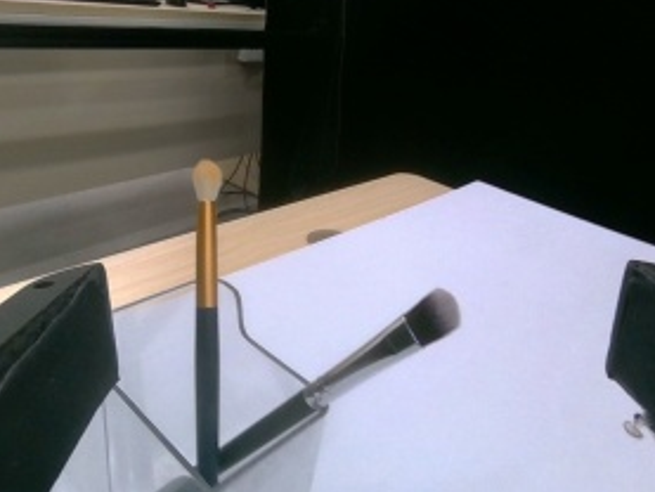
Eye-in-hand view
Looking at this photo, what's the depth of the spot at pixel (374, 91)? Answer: 1.50 m
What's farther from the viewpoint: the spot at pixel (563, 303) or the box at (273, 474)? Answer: the spot at pixel (563, 303)
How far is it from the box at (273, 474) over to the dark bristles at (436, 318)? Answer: 0.06 m
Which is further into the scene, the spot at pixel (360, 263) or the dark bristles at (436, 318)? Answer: the spot at pixel (360, 263)
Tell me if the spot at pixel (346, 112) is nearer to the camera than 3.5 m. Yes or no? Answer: yes
